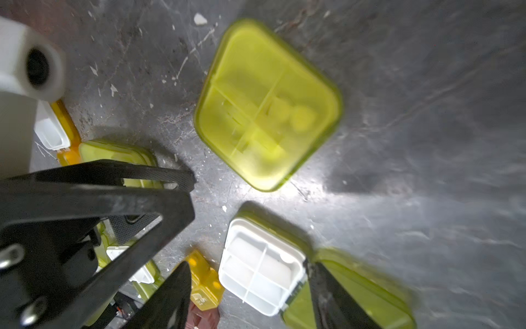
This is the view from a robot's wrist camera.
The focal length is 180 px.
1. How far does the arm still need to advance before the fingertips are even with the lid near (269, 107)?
Approx. 4.1 cm
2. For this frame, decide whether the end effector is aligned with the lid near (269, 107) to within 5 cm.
No
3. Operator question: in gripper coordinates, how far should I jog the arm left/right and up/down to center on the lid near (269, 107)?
Right by 0.8 cm, up by 6.9 cm
